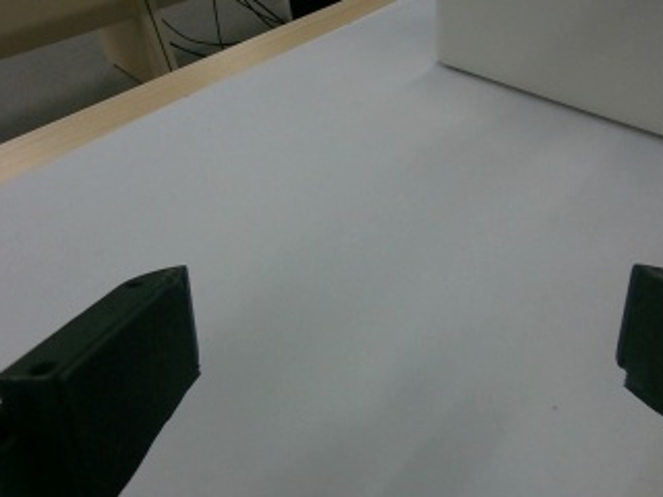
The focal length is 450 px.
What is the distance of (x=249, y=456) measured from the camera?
7.25 inches

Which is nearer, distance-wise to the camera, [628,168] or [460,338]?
[460,338]

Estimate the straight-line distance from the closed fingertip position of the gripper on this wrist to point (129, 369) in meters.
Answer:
0.066

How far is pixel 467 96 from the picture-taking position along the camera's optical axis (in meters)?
0.363

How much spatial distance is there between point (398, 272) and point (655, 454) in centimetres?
13.8

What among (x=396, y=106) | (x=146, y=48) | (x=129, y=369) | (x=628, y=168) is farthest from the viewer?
(x=146, y=48)

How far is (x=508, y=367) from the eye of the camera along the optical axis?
0.652 feet

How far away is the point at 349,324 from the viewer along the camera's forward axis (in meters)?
0.223

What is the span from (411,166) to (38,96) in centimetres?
198.9

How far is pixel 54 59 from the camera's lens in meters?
2.049

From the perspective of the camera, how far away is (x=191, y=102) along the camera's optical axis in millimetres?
387

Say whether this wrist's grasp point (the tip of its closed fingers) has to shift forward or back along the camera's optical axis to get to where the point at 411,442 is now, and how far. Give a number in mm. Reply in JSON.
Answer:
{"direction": "forward", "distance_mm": 69}

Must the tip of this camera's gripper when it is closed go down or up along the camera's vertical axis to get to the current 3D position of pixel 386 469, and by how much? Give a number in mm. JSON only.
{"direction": "down", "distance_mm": 79}

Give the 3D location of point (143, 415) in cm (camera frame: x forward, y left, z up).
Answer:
(7.3, 2.9, -2.6)

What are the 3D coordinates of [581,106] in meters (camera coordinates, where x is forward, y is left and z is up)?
(0.322, -0.188, 0.107)

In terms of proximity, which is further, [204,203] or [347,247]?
[204,203]

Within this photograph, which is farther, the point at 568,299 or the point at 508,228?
the point at 508,228

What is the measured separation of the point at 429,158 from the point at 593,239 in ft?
0.389

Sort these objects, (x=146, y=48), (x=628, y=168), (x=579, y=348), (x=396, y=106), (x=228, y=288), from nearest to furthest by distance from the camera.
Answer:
(x=579, y=348)
(x=228, y=288)
(x=628, y=168)
(x=396, y=106)
(x=146, y=48)

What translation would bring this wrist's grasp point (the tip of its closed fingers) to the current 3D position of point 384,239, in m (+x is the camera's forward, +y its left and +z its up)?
(0.149, -0.012, 0.013)

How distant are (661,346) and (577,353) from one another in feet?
0.424

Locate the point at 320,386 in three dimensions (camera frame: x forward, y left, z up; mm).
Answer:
(202, 5, -62)

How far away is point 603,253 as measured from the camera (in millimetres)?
237

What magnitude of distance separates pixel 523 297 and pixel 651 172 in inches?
5.75

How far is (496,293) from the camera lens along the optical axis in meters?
0.228

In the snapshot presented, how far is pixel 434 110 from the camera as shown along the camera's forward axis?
351 millimetres

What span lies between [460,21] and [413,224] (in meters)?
0.195
